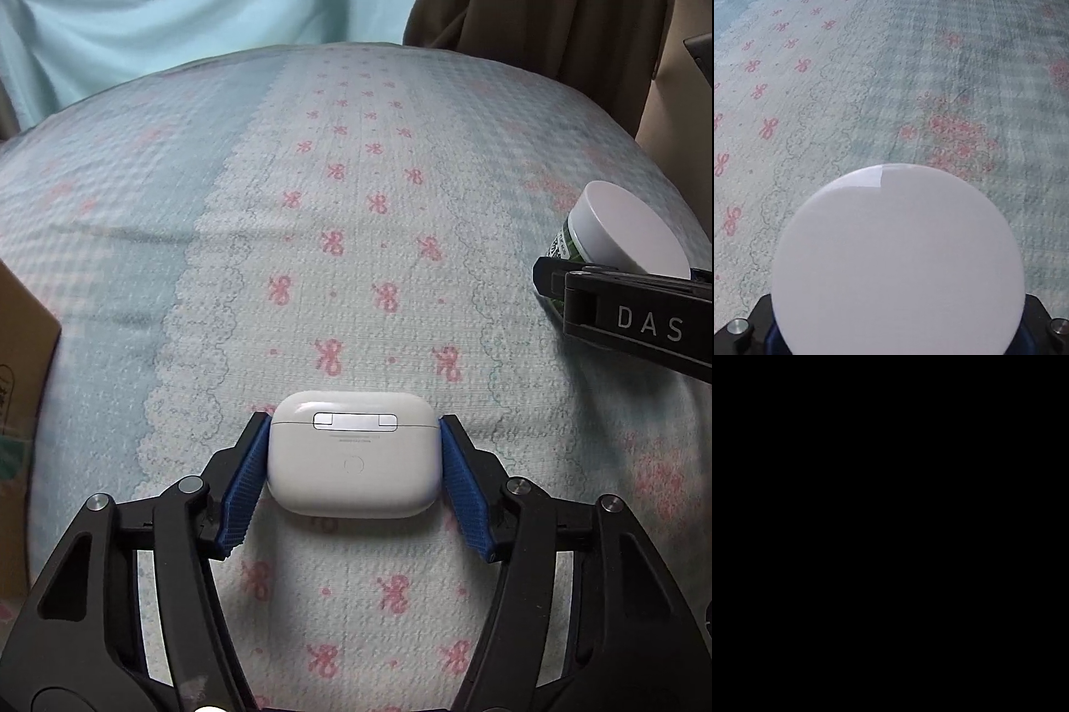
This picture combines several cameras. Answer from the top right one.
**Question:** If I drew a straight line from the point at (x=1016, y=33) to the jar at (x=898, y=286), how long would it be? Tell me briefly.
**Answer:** About 23.7 cm apart.

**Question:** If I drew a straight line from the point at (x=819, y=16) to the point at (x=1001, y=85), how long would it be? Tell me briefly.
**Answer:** About 18.0 cm apart.

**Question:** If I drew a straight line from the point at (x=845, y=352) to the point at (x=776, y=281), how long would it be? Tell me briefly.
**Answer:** About 2.6 cm apart.

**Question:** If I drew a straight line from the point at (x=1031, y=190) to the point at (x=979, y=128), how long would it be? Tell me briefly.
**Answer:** About 4.6 cm apart.

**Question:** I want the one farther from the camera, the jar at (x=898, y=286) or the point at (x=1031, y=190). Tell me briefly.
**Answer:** I'd go with the point at (x=1031, y=190).

